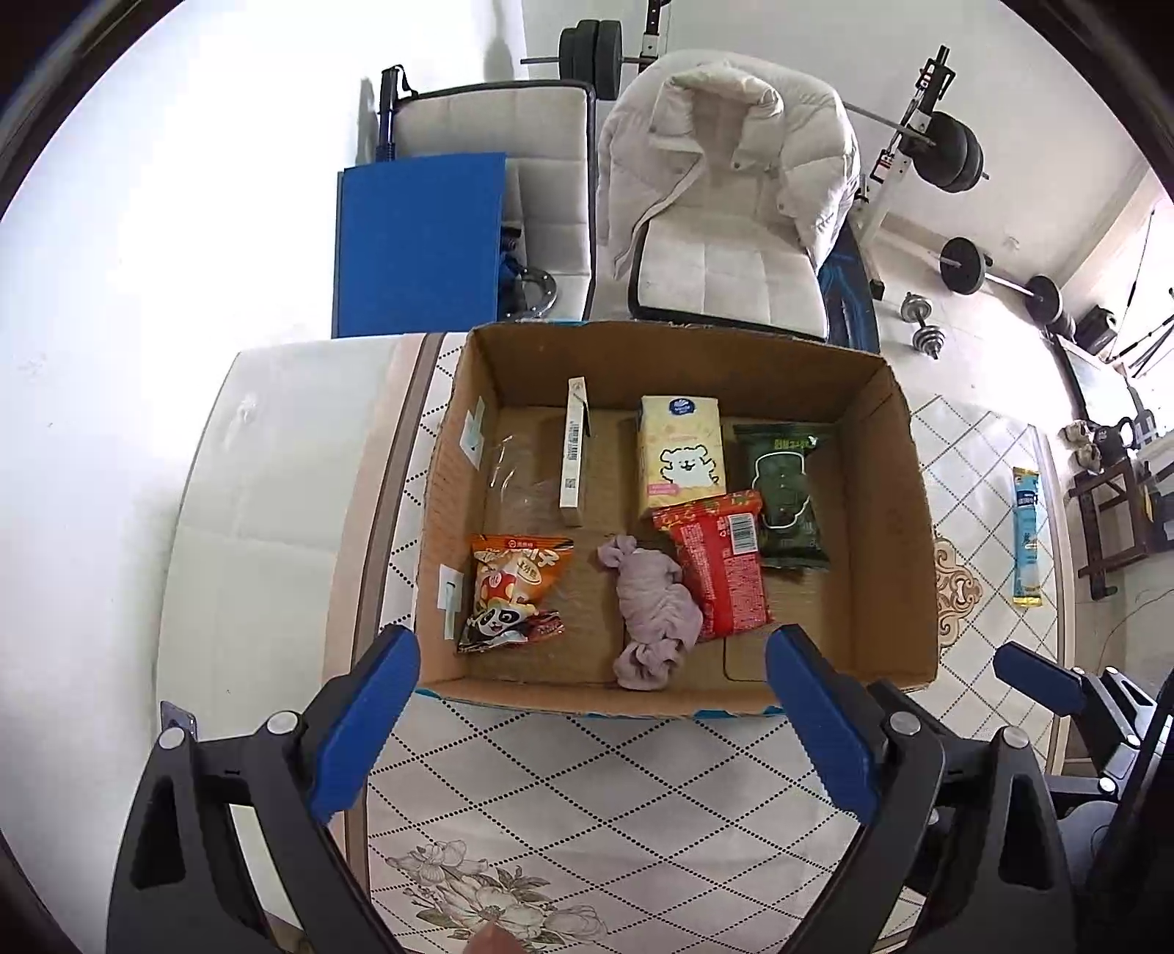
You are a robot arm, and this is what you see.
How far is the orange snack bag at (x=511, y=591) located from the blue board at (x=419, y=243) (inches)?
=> 26.3
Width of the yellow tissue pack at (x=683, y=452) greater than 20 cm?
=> no
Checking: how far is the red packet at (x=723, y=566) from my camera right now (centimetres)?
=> 31.7
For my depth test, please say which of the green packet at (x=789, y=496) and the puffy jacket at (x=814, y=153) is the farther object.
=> puffy jacket
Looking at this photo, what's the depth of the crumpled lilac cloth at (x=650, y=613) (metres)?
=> 0.307
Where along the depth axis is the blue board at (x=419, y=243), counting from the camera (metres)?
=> 0.650
